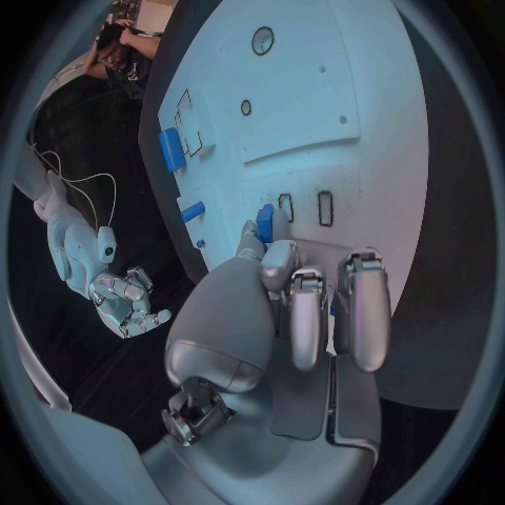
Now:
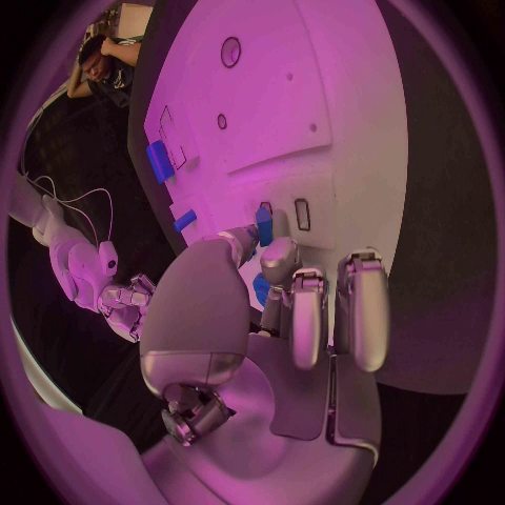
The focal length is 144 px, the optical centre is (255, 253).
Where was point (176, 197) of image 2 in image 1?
[184, 189]
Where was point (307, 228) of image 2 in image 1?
[329, 224]
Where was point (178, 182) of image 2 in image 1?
[188, 173]
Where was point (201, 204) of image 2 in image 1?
[212, 196]
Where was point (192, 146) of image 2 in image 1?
[209, 133]
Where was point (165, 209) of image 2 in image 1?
[171, 202]
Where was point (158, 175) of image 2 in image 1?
[168, 163]
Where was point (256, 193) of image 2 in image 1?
[276, 183]
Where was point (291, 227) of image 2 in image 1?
[312, 223]
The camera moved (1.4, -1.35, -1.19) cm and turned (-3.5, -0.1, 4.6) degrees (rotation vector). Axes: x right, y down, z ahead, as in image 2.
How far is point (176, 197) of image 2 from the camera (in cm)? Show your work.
In image 1: (184, 189)
Lens distortion: too large to triangulate
Estimated depth ~ 26.0 cm
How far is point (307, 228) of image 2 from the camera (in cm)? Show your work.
In image 1: (329, 224)
Lens distortion: too large to triangulate
Estimated depth ~ 11.9 cm
